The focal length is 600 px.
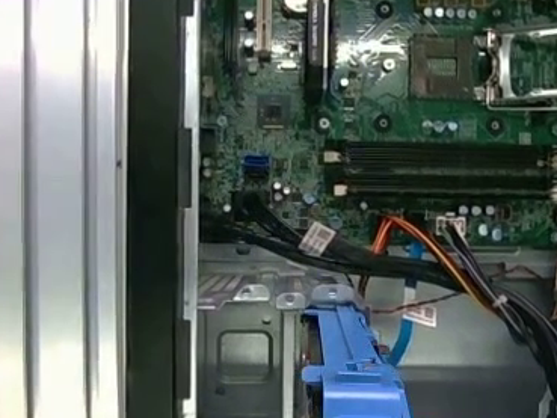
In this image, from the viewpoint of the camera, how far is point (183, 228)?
0.794 ft

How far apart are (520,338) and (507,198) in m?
0.098

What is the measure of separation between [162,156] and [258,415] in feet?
0.768

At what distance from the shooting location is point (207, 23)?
397 millimetres

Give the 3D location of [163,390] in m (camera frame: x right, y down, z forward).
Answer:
(-0.045, 0.071, 0.235)

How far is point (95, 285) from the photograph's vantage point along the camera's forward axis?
413mm

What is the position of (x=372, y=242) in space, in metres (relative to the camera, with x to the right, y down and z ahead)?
(0.062, 0.022, 0.390)

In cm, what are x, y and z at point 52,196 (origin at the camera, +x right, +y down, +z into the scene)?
(-15.3, -0.8, 41.4)

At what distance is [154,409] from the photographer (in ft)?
0.771

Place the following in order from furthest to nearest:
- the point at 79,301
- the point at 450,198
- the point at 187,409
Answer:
the point at 79,301
the point at 450,198
the point at 187,409

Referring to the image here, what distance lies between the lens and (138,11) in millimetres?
237

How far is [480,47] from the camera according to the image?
393 mm

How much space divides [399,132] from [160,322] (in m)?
0.224

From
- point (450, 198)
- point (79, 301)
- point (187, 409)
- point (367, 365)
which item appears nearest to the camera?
point (367, 365)

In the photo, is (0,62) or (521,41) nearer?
(521,41)

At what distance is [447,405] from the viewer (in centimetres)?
40.8

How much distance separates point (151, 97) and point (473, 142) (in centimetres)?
23.7

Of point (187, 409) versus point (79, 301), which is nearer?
point (187, 409)

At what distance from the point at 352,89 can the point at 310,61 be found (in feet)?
0.247

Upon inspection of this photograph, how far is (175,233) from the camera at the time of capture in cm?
23.6

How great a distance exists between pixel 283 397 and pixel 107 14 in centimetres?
28.5

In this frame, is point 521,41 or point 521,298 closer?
point 521,298

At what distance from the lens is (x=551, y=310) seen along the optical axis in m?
0.398
